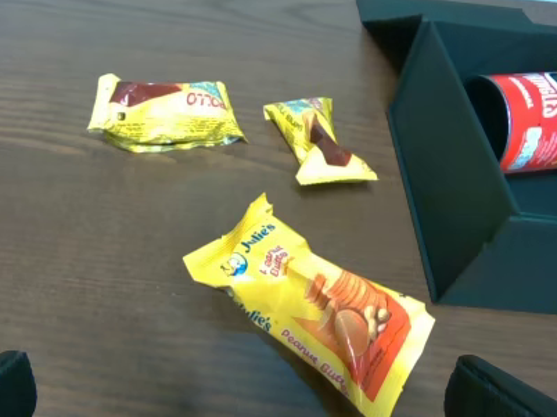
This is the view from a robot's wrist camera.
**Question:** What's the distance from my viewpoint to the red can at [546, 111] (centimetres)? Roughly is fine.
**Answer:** 27 cm

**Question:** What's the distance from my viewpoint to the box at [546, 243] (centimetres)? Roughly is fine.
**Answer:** 20 cm

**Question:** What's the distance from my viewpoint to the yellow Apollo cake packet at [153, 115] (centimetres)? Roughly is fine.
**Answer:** 30 cm

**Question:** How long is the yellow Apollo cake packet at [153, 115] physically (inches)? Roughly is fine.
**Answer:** 4 in

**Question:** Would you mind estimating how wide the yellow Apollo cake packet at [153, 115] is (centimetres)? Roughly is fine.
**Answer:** 5 cm

